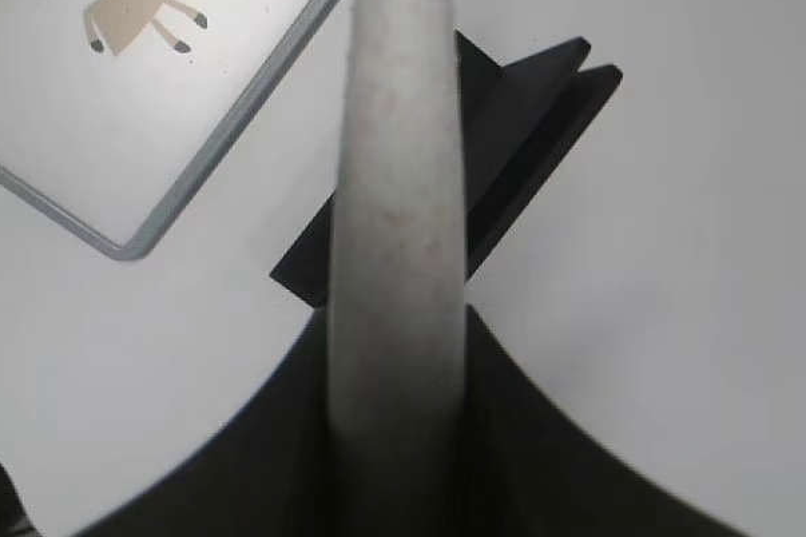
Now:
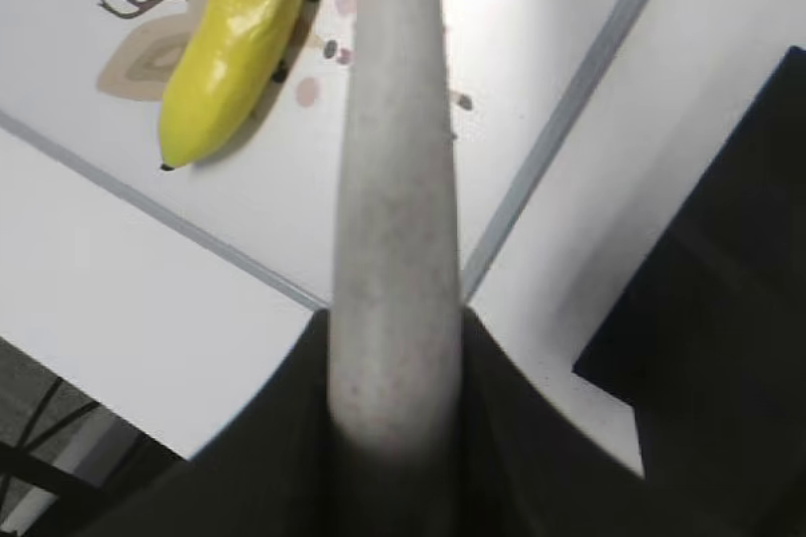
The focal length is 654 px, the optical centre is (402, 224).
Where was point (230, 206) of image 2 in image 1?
out of view
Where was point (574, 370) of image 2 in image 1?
[267, 277]
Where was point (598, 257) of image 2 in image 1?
[299, 180]
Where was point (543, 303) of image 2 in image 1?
[248, 216]
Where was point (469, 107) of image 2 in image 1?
[204, 28]
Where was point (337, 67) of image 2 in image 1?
out of view
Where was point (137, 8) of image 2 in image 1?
out of view
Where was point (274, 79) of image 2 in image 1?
out of view
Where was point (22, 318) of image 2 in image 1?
out of view
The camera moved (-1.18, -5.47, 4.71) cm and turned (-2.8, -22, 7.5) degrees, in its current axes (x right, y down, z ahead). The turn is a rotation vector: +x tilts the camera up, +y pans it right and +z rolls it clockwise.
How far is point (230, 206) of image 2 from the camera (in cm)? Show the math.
Match in image 1: out of view, so can't triangulate
Depth by eye: about 32.0 cm
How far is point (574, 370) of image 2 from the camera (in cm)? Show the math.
Match in image 1: (267, 277)
Lens distortion: small
Corrected for the turn = (267, 277) rotated by (2.8, 22, -7.5) degrees = (527, 245)
Shift in y = 245 - 370 = -125 px
Pixels from centre = 245 - 224 = 21 px
Depth = (focal length * move down - pixels from centre * move ahead) / shift = (654 * (-5.47) - 21 * 4.71) / (-125) = (-3577.38 - 98.91) / (-125) = -3676.29 / (-125) = 29.4 cm
